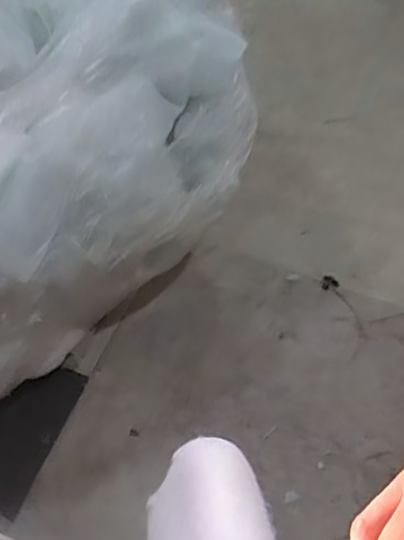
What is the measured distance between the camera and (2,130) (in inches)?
42.98

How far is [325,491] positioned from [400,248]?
733mm

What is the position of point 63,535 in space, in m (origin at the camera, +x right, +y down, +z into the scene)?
(-0.329, 0.629, 1.255)

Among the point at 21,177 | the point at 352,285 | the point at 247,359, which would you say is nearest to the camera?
the point at 21,177

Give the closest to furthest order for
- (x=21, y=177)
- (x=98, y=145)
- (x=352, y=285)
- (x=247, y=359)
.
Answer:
(x=21, y=177) → (x=98, y=145) → (x=247, y=359) → (x=352, y=285)

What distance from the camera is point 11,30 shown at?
4.316 ft

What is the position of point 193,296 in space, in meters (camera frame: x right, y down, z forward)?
(-0.024, 0.083, 1.587)

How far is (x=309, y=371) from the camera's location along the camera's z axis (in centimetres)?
148.7

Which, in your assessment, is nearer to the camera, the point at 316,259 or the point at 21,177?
the point at 21,177

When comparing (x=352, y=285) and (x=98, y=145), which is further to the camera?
(x=352, y=285)

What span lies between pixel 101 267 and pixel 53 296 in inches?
4.63

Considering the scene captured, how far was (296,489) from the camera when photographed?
133.2cm

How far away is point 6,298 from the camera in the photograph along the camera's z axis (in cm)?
112.2

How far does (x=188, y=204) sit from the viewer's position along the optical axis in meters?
1.353

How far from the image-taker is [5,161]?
1082 mm

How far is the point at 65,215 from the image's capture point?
1139 mm

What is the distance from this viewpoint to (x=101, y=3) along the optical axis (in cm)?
125.5

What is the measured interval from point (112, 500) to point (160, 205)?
687 mm

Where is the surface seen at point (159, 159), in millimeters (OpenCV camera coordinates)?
(-93, -214, 1296)

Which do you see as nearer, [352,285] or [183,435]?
[183,435]

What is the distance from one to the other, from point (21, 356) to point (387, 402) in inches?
35.83

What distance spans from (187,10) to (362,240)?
2.485ft

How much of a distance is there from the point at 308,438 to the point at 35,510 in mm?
691
